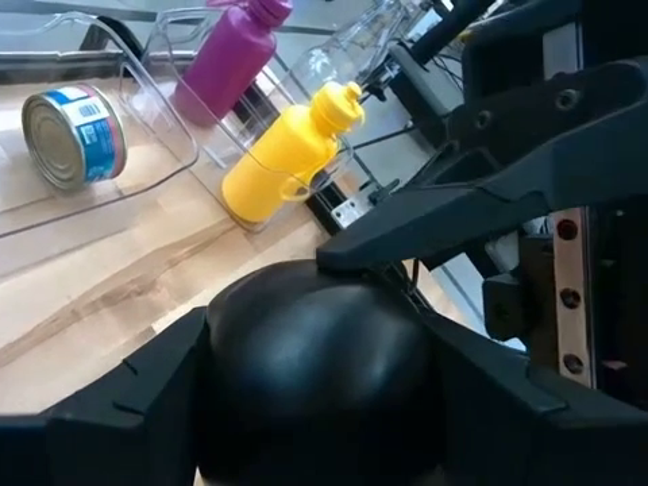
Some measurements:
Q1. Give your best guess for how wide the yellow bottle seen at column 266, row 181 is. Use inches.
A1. approx. 2.7 inches

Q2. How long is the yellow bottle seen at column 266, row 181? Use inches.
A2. approx. 7.7 inches

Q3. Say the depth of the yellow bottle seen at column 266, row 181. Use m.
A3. approx. 0.480 metres

